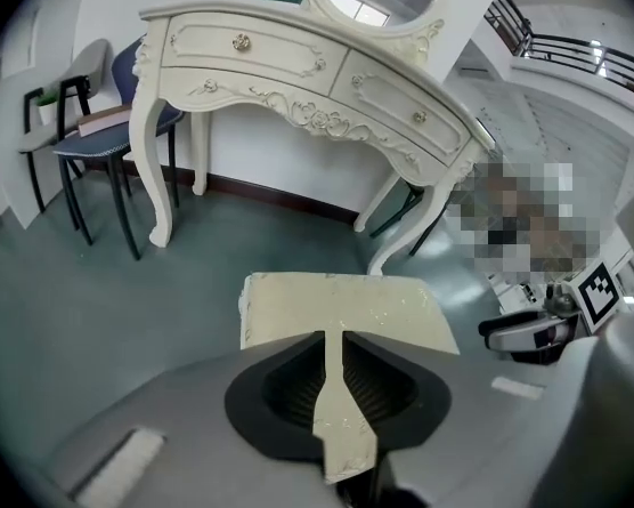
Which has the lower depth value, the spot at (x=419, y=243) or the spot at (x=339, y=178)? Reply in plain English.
The spot at (x=339, y=178), I think.
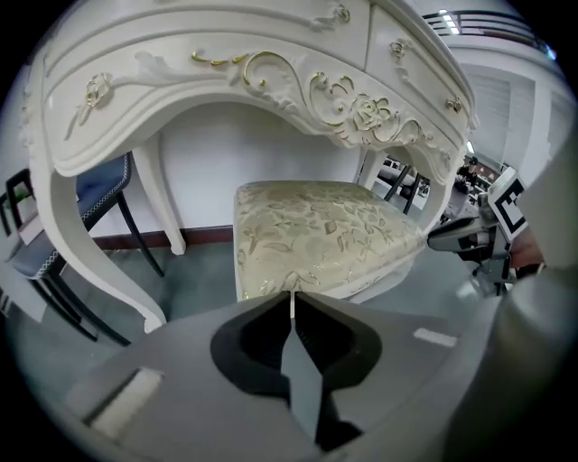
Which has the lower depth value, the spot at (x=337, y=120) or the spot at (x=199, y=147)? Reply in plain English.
The spot at (x=337, y=120), I think.
